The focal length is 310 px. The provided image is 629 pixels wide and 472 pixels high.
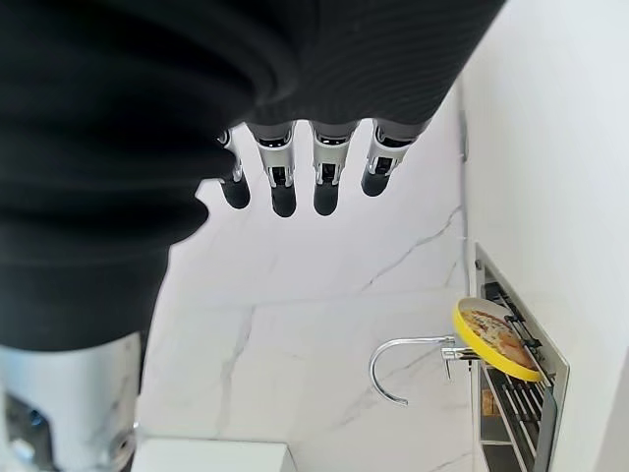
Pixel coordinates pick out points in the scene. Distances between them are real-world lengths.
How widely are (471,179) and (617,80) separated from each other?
1.528ft

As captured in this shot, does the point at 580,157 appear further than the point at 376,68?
Yes

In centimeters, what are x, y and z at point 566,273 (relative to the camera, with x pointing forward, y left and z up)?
(36.1, -30.7, -2.7)

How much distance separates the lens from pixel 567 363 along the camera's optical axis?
379 millimetres

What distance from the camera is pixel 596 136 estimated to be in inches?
10.94

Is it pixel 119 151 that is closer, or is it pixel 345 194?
pixel 119 151

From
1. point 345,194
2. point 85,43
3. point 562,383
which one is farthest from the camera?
point 345,194

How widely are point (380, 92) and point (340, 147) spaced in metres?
0.052

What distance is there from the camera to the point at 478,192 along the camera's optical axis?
0.652m

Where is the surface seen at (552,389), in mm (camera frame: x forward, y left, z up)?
(415, -335, -185)

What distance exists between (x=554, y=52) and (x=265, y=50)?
0.418 metres

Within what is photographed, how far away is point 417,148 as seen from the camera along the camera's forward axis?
27.10 inches

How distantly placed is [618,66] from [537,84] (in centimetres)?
15.0

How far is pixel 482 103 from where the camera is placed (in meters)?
0.565

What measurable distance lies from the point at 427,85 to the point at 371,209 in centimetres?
69.6

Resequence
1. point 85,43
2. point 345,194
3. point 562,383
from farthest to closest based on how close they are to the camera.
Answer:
point 345,194 → point 562,383 → point 85,43

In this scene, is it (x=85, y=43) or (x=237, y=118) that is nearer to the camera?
(x=85, y=43)

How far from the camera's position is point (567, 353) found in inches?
14.85

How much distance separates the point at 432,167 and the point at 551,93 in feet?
1.174

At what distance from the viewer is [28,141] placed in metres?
0.043

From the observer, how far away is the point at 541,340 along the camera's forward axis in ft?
1.435

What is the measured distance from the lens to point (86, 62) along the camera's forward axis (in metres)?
0.041

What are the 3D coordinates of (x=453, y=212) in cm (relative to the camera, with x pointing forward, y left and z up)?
(73.1, -35.7, 8.9)
